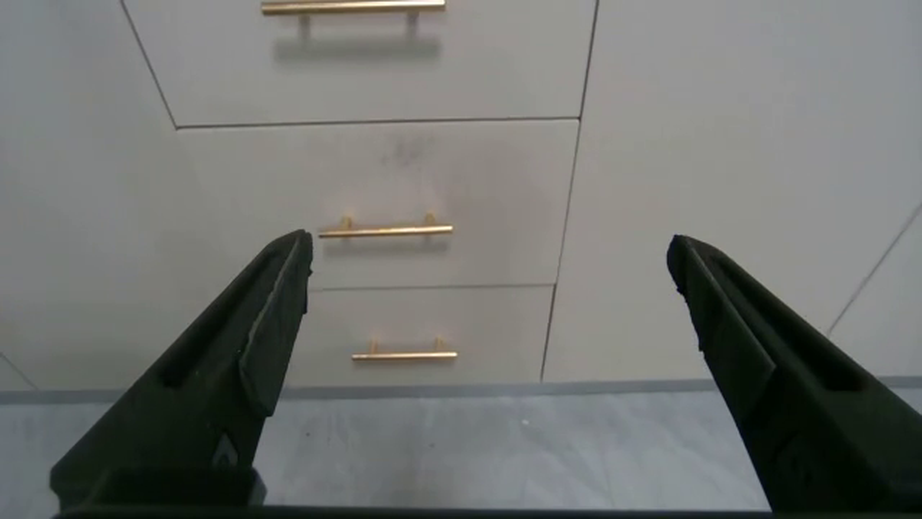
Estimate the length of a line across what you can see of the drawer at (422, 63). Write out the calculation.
Real size: about 39.0 cm
Edge pixels: (151, 63), (587, 63)
Apparent size = 587 - 151 = 436 px
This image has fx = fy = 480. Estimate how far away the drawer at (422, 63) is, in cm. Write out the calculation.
Distance = focal length * real size / apparent size = 480 * 39.0 / 436 = 42.9 cm
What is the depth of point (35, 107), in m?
0.45
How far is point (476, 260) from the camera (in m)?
0.58
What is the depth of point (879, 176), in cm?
50.2
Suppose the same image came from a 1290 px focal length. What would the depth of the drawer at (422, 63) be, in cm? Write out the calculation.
Distance = focal length * real size / apparent size = 1290 * 39.0 / 436 = 115.4 cm
